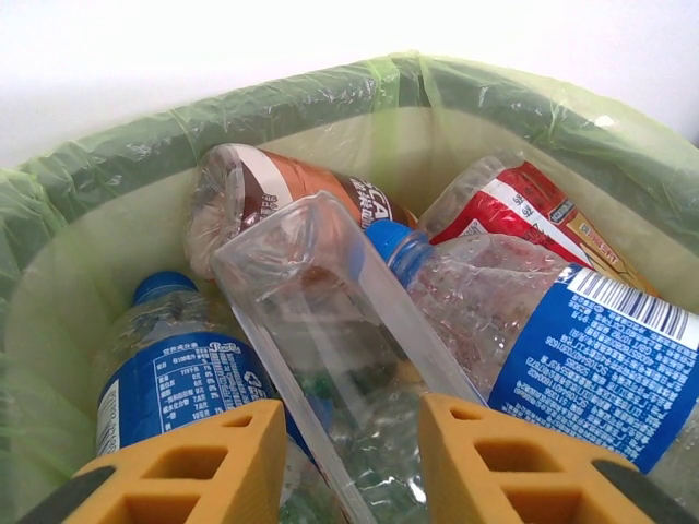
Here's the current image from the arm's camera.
i need the depth for pixel x=579, y=248
Options: 70.0 centimeters | 34.0 centimeters | 16.6 centimeters
16.6 centimeters
i need the depth for pixel x=575, y=384
Options: 10.7 centimeters | 18.6 centimeters
10.7 centimeters
i need the depth for pixel x=93, y=63
Options: 26.9 centimeters | 96.8 centimeters | 51.1 centimeters | 14.2 centimeters
26.9 centimeters
i need the depth for pixel x=84, y=393
Options: 24.0 centimeters | 16.9 centimeters
16.9 centimeters
i need the depth for pixel x=565, y=197
Options: 17.6 centimeters | 36.2 centimeters | 74.5 centimeters | 8.5 centimeters
17.6 centimeters
i need the depth for pixel x=343, y=43
Options: 14.9 centimeters | 3.4 centimeters | 7.1 centimeters | 31.5 centimeters
31.5 centimeters
I'd like to know the distance between pixel x=343, y=43 and pixel x=152, y=474.
Options: 3.7 centimeters | 7.6 centimeters | 31.8 centimeters | 15.6 centimeters
31.8 centimeters
